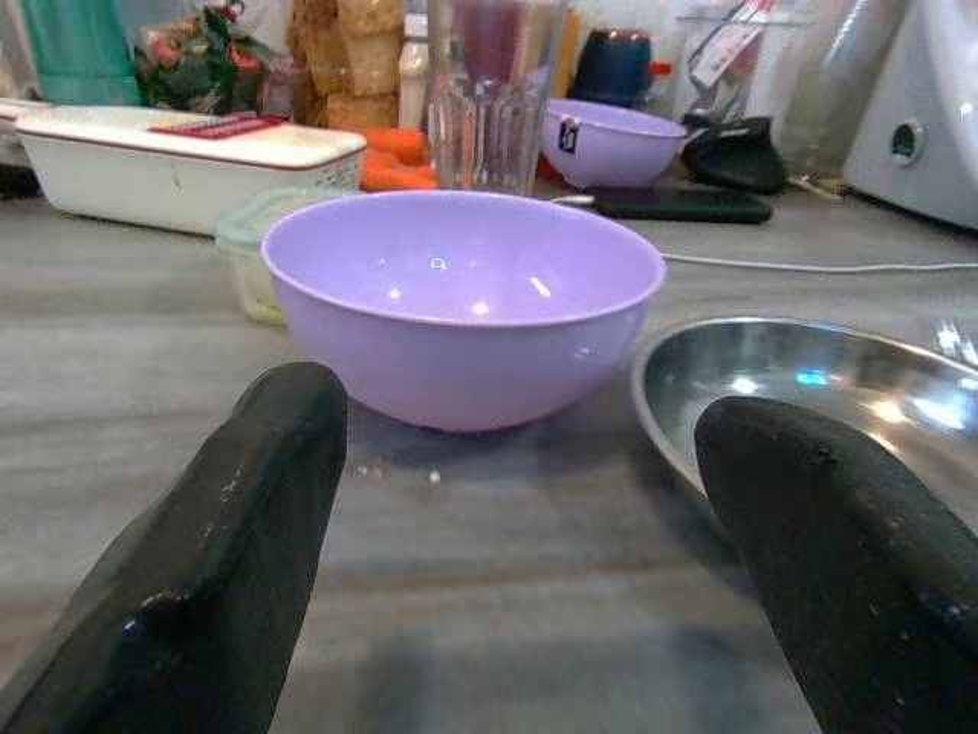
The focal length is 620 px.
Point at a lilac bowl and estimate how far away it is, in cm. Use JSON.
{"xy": [463, 298], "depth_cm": 27.1}
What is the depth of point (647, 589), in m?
0.17
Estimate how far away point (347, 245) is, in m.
0.25
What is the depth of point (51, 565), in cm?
16.2
